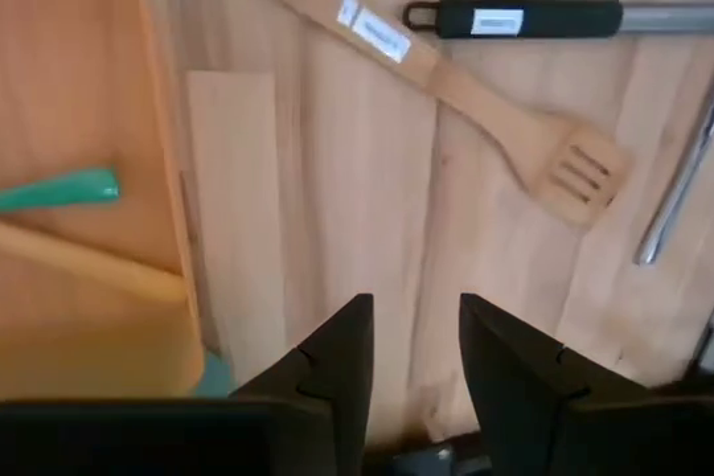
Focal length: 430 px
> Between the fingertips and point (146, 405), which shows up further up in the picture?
the fingertips
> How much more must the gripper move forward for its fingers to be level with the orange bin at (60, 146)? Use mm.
109 millimetres
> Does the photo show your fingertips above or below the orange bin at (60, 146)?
below
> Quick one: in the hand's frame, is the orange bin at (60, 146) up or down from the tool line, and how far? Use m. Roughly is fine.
up: 0.03 metres
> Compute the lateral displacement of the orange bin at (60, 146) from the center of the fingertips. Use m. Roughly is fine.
left: 0.16 metres
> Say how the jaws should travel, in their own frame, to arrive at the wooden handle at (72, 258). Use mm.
left: 167 millimetres, down: 26 millimetres and forward: 103 millimetres
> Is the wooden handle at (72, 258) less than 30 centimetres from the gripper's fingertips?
yes
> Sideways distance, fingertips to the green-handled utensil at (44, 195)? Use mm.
left: 168 millimetres
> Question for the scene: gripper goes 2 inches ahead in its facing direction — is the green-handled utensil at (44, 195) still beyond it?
yes
